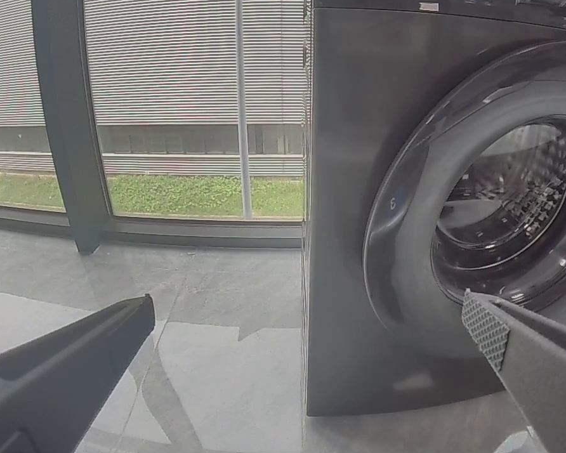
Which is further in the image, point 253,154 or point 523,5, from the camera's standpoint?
point 253,154

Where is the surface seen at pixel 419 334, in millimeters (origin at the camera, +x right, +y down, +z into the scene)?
(202, 171, 488)

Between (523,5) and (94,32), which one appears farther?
(94,32)

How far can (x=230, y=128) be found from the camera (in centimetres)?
99.1

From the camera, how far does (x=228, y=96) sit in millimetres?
936

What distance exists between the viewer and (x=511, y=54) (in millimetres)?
266

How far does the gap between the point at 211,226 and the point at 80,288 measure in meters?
0.469

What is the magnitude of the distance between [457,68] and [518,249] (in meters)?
0.389

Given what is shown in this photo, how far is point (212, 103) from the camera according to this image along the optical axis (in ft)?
3.118

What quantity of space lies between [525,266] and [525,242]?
48 millimetres

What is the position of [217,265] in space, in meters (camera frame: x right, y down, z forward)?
(-0.208, 0.127, 1.069)

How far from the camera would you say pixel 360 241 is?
39.9cm

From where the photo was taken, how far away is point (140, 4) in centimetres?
78.9

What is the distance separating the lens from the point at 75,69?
844 millimetres

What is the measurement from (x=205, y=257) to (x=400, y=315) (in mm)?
780

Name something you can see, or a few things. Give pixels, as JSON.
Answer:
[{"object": "machine", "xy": [504, 154]}]

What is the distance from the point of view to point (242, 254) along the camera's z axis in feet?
3.670
